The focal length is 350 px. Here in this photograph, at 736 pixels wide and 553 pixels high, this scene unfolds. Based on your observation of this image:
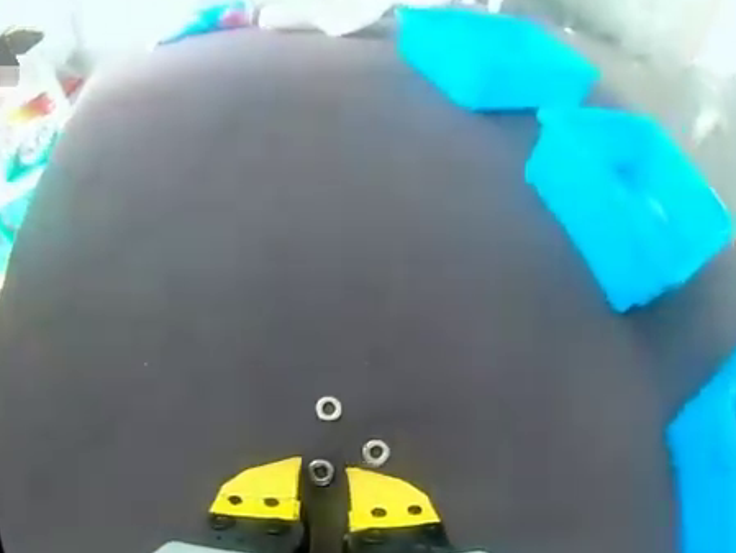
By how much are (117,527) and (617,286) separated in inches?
10.55

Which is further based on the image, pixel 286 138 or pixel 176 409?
pixel 286 138

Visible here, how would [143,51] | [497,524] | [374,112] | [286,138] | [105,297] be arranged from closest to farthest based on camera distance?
[497,524]
[105,297]
[286,138]
[374,112]
[143,51]

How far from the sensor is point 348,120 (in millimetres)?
220

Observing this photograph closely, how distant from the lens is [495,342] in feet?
0.48

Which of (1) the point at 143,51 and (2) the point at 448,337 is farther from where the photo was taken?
(1) the point at 143,51

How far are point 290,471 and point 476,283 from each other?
0.383 ft

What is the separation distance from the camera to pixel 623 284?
0.15 meters

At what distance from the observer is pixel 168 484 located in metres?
0.10

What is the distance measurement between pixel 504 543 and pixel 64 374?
216 millimetres

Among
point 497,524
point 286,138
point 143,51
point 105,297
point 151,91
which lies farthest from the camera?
point 143,51

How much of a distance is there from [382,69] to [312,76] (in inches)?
2.43

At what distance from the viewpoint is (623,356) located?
0.480 ft

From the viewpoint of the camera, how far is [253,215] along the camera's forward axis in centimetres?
17.2

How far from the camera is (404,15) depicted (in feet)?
0.79

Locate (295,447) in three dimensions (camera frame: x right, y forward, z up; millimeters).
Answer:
(-26, 118, -64)

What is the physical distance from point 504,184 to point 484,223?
0.04m

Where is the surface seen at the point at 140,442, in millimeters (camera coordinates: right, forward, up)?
(-94, 110, -68)

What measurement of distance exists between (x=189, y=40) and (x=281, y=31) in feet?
0.41

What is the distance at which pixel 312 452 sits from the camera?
0.385 feet

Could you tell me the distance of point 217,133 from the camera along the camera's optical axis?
209mm

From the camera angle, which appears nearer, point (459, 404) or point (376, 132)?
point (459, 404)

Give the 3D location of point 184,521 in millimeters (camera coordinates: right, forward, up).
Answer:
(-69, 96, -95)
